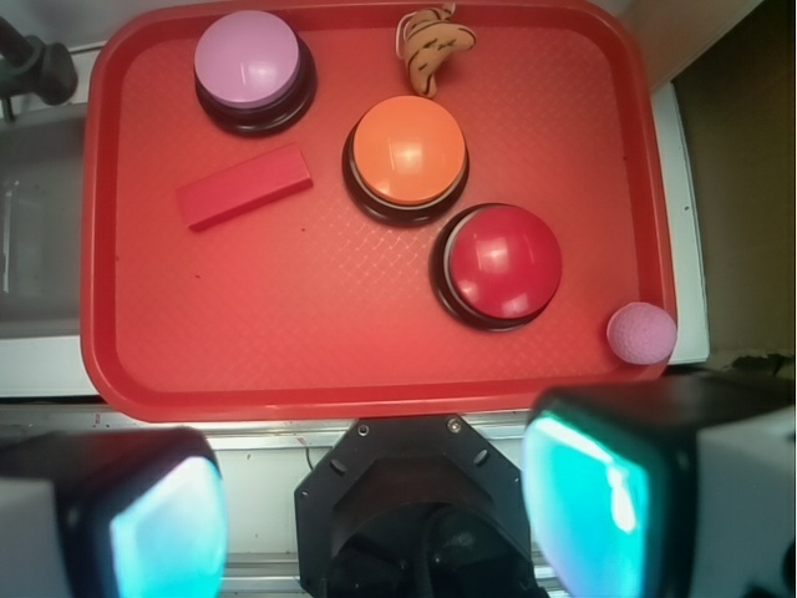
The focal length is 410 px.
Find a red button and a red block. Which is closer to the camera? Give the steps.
Red button: at (503, 264), depth ≈ 26.1 cm
Red block: at (243, 187), depth ≈ 28.7 cm
Comparison: 26.1 < 28.7
Closer: red button
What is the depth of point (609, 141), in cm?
30.5
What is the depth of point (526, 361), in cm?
29.5
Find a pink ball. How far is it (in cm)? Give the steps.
Location: (641, 333)
Edge pixels: (607, 333), (676, 333)
Apparent size = 676 - 607 = 69 px
True size ≈ 4.3 cm
Depth = focal length * true size / apparent size = 410 * 4.3 / 69 = 25.6 cm
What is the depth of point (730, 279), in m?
0.279
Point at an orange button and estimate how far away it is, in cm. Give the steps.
Location: (407, 152)
Edge pixels: (349, 151), (466, 151)
Apparent size = 466 - 349 = 117 px
True size ≈ 7.8 cm
Depth = focal length * true size / apparent size = 410 * 7.8 / 117 = 27.3 cm
